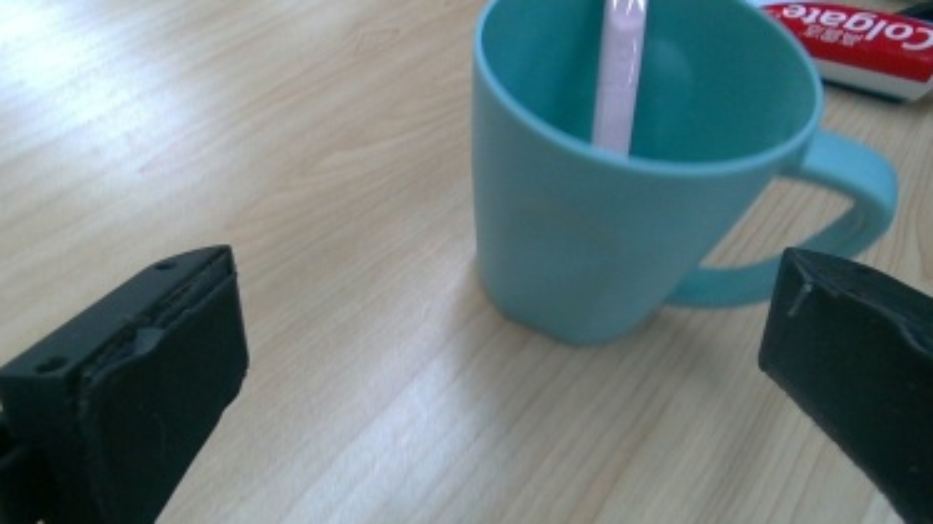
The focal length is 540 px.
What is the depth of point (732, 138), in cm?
16.6
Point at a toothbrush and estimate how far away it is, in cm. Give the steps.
Location: (624, 71)
Endpoints: (599, 61), (639, 65)
Span in pixels = sqrt((639 - 599)^2 + (65 - 61)^2) = 40 px
Actual span ≈ 1.2 cm
Depth = focal length * actual span / span in pixels = 540 * 1.2 / 40 = 16.2 cm
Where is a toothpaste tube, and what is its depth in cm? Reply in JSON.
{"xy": [889, 56], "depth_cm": 27.2}
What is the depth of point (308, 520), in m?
0.166
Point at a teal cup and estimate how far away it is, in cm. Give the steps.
Location: (602, 223)
Endpoints: (472, 159), (884, 159)
Span in pixels = 884 - 472 = 412 px
Actual span ≈ 10.6 cm
Depth = focal length * actual span / span in pixels = 540 * 10.6 / 412 = 13.9 cm
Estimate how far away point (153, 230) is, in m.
0.222
